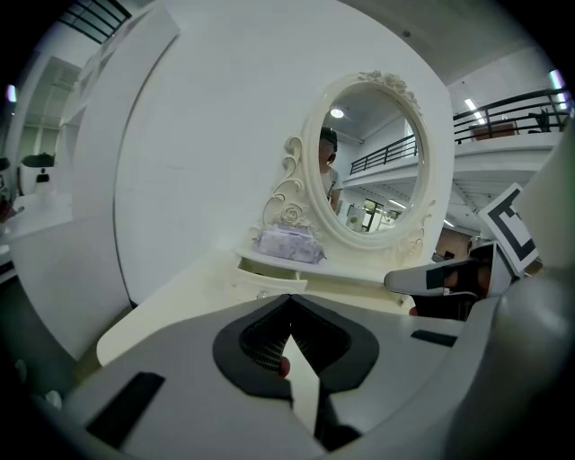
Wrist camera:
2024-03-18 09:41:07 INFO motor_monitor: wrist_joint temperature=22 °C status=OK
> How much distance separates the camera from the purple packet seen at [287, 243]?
31.0cm.
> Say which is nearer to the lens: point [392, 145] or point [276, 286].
Point [276, 286].
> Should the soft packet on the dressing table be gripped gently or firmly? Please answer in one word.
Gently
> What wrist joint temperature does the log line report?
The log line reports a wrist joint temperature of 22 °C.
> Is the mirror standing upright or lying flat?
The mirror is standing upright.
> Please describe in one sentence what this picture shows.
A wide-angle view past a gripper shows a cream dressing table with an ornate mirror and a pale purple packet on it, set against a white partition in a bright indoor space with a railed upper level.
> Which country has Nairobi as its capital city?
Kenya
